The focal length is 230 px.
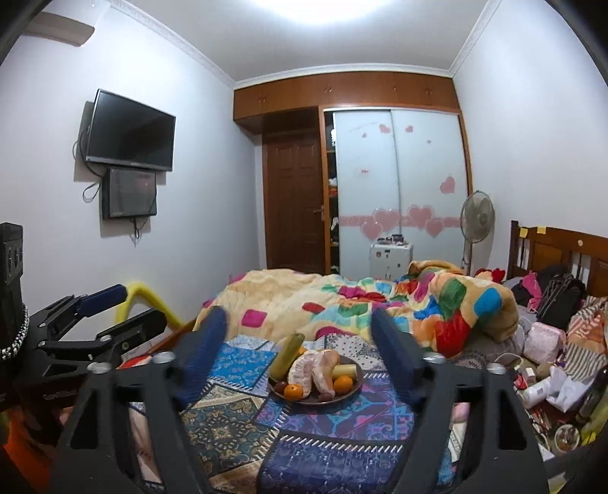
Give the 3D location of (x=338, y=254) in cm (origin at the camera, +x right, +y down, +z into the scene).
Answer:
(42.5, 1.9, 239.0)

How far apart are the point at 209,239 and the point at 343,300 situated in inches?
59.78

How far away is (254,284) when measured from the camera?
1.05 m

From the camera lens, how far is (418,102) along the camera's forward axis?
183.8cm

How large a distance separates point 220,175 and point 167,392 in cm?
244.2

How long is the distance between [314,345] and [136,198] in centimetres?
129.4

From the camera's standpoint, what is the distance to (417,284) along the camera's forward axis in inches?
44.17

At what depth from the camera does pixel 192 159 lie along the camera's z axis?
1.77 m

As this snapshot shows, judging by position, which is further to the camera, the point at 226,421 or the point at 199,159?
the point at 199,159

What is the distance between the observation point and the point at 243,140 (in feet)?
8.74

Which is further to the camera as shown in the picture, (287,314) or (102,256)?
(102,256)

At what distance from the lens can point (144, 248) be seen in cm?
133.4

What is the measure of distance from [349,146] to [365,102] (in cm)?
53.0

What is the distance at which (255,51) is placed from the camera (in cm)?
165.1

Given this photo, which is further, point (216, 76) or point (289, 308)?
point (216, 76)

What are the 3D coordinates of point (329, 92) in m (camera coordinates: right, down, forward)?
(0.343, -1.686, 2.062)

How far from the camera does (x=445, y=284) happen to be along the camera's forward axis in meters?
0.79

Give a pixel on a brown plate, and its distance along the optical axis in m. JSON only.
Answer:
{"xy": [352, 391], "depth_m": 0.369}
